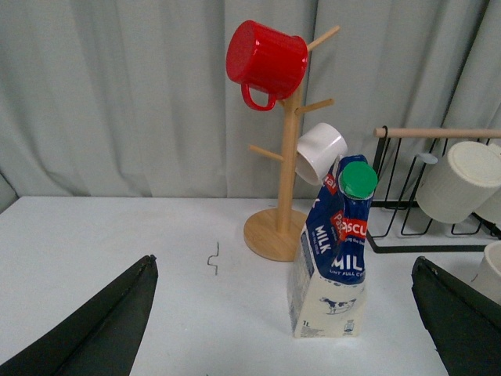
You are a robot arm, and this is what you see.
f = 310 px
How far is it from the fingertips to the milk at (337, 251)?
~0.192 metres
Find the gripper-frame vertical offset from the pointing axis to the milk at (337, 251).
down by 0.115 metres
